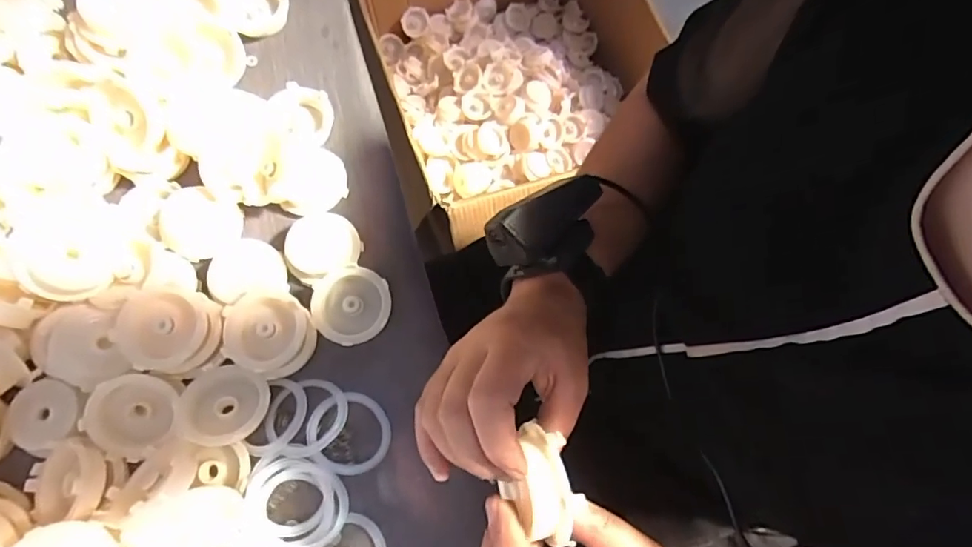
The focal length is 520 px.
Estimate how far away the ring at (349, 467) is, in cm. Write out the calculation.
Edge pixels: (306, 433), (391, 433)
Physical span ≈ 5.7 cm
Span in the image = 391 - 306 = 85 px
Distance = focal length × physical span / span in the image = 520 × 5.7 / 85 = 34.9 cm
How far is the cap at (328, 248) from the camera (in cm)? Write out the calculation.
Edge pixels: (285, 259), (356, 230)
Physical span ≈ 5.7 cm
Span in the image = √((356 - 285)² + (259 - 230)²) = 77 px
Distance = focal length × physical span / span in the image = 520 × 5.7 / 77 = 38.5 cm
